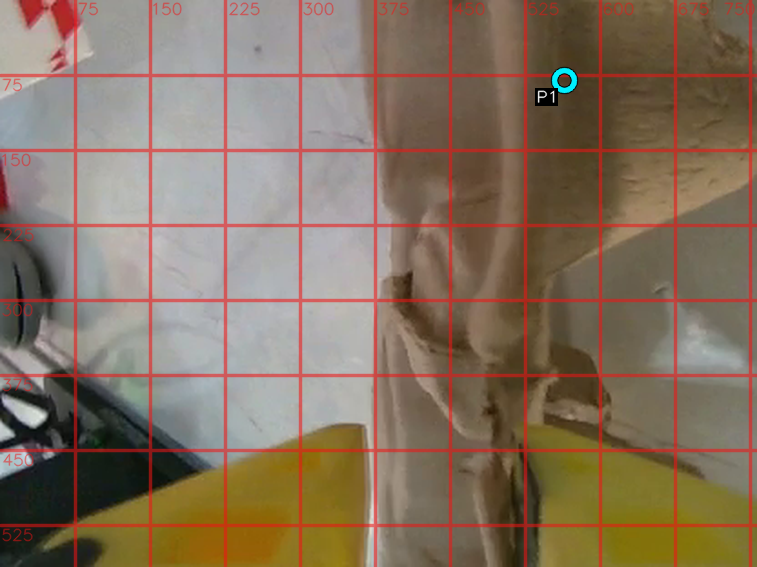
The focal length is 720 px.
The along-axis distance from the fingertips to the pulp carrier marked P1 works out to 1.7 cm.
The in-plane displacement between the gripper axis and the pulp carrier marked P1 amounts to 1.5 cm right and 4.6 cm up.
